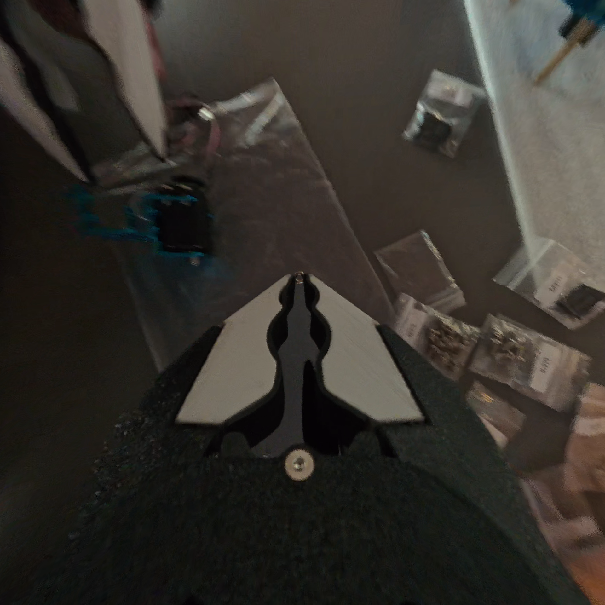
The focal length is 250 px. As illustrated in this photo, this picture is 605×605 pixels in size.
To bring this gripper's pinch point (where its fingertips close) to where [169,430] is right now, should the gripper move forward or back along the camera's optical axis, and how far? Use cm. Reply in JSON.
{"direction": "back", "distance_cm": 9.1}

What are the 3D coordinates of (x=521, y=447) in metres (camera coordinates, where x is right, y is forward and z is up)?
(0.141, 0.163, -0.093)

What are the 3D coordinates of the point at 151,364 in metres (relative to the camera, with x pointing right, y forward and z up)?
(-0.113, 0.191, -0.046)

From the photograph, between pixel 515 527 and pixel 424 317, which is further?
pixel 424 317

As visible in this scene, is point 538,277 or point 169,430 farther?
point 538,277

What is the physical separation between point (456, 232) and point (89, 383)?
0.30 metres

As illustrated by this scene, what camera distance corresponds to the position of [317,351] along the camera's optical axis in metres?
0.18

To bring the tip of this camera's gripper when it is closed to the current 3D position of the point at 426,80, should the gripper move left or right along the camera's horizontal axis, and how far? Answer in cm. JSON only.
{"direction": "right", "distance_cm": 9.8}

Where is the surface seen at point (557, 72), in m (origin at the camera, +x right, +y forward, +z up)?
(0.187, 0.186, 0.169)

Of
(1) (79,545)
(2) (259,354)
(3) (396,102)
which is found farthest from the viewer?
(3) (396,102)

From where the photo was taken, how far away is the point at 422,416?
0.211ft

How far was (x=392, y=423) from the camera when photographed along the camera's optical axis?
63 millimetres

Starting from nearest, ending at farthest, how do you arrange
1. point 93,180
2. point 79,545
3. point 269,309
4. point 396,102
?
1. point 79,545
2. point 269,309
3. point 93,180
4. point 396,102

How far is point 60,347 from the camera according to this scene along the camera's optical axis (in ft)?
0.65

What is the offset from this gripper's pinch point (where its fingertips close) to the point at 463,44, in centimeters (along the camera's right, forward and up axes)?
(12.7, 4.6, 18.6)

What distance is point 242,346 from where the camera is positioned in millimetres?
86

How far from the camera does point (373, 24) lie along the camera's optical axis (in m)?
0.21

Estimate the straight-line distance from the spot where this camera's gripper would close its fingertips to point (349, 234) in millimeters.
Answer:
63

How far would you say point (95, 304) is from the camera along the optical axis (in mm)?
200

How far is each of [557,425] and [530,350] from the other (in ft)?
0.17

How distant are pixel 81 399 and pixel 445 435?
0.24 m

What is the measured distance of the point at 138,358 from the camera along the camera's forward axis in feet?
0.63

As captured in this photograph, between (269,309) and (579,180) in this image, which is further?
(579,180)

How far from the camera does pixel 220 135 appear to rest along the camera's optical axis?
206 mm

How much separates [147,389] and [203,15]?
31.6cm

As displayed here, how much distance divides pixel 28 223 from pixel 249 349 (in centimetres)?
26.0

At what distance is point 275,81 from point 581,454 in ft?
1.11
